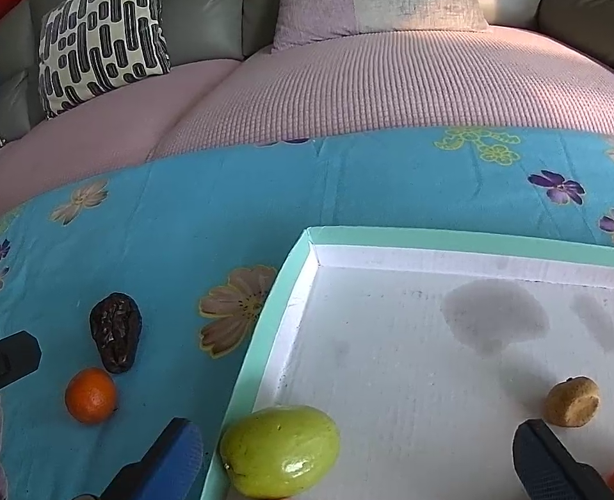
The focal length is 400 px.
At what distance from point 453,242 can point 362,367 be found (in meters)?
0.09

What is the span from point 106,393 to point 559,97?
0.54 metres

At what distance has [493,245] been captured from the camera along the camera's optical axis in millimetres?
203

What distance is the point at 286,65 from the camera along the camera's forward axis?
23.23 inches

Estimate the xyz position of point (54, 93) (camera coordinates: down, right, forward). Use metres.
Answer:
(-0.418, -0.641, 0.788)

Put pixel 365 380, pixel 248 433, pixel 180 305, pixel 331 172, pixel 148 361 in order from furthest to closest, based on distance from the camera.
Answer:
pixel 331 172
pixel 180 305
pixel 148 361
pixel 365 380
pixel 248 433

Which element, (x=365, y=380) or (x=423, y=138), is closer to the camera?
(x=365, y=380)

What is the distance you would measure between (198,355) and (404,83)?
0.39 meters

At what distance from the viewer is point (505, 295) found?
0.20 metres

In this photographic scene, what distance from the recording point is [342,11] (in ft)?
2.09

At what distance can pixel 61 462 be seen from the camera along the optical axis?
0.607 feet

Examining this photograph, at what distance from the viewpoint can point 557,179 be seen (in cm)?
27.4

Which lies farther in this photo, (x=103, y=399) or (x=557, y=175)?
(x=557, y=175)

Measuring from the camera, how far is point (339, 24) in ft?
2.13

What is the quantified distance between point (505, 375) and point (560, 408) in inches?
1.42

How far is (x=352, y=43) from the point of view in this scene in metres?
0.61

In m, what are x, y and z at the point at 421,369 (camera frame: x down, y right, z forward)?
(0.059, 0.057, 0.183)

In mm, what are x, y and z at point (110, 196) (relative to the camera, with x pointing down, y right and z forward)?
(-67, -222, 403)

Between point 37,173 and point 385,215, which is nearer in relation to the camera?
point 385,215

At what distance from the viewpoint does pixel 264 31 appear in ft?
2.81

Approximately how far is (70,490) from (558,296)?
0.31 metres

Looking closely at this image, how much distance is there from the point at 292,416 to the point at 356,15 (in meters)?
0.71

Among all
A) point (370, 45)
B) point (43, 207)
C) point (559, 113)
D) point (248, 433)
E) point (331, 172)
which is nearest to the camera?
point (248, 433)
